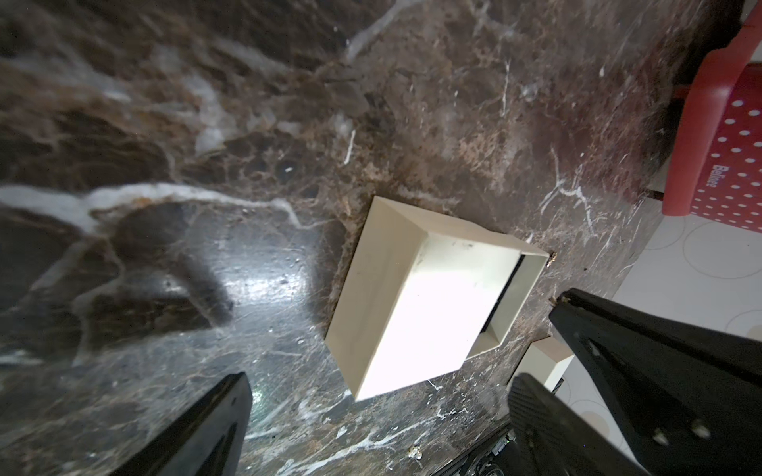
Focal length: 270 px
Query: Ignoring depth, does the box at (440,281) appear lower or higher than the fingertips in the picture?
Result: higher
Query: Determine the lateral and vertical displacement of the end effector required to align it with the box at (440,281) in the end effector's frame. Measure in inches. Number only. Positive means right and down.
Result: 1, -1
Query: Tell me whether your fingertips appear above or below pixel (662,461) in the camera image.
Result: above
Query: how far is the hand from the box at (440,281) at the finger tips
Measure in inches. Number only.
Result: 2
